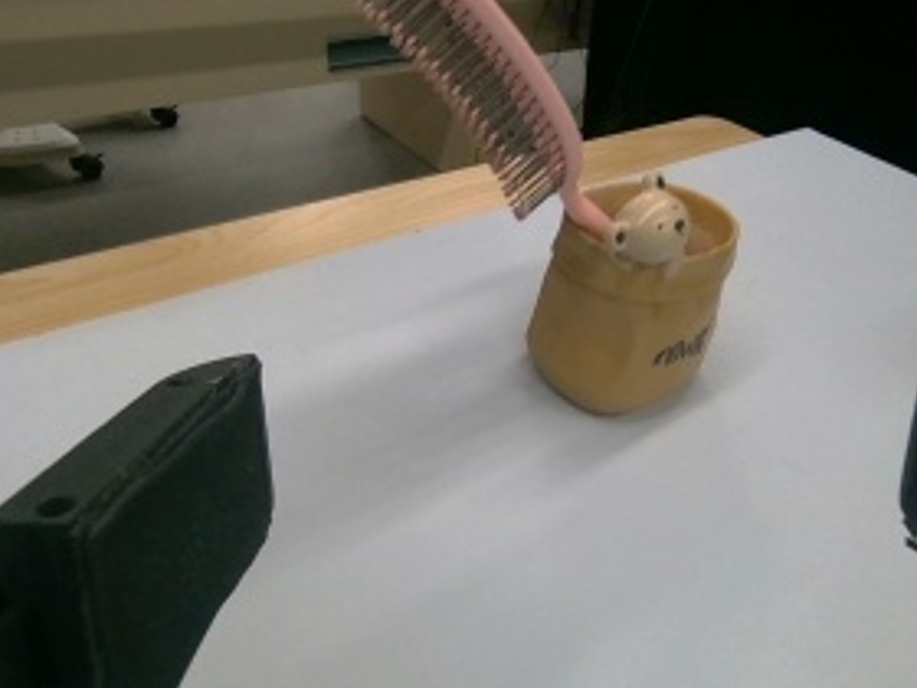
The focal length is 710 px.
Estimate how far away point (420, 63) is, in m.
0.217
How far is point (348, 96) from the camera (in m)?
2.222
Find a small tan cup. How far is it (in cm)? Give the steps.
Location: (620, 329)
Endpoints: (548, 273), (715, 322)
Size in pixels = sqrt((715 - 548)^2 + (322 - 273)^2) = 174 px
Actual size: about 7.5 cm
Distance = focal length * actual size / size in pixels = 710 * 7.5 / 174 = 30.6 cm
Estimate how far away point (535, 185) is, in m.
0.247
